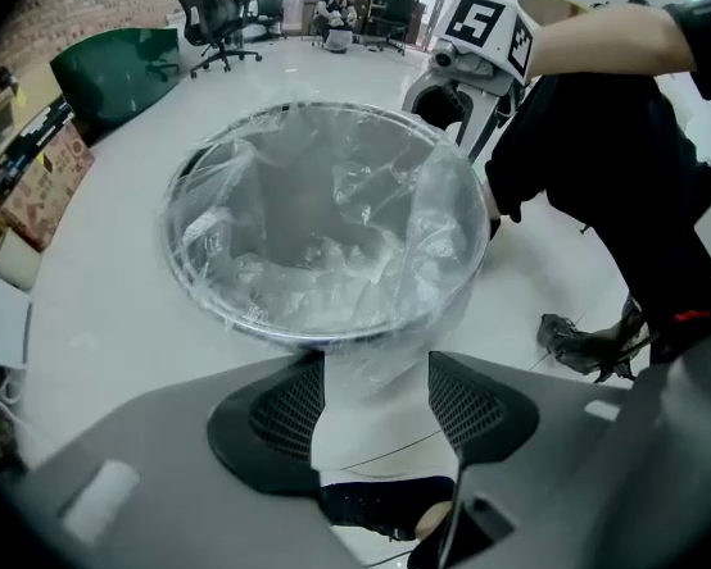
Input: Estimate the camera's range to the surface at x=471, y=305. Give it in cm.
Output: 42.8 centimeters.
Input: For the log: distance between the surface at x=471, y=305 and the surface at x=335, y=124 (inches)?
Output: 18.2 inches.
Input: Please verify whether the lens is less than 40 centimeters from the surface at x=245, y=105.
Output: No.
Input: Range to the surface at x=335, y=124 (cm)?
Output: 17.8 centimeters.
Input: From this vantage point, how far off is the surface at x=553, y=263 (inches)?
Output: 20.0 inches.
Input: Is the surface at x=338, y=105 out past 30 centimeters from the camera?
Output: No.
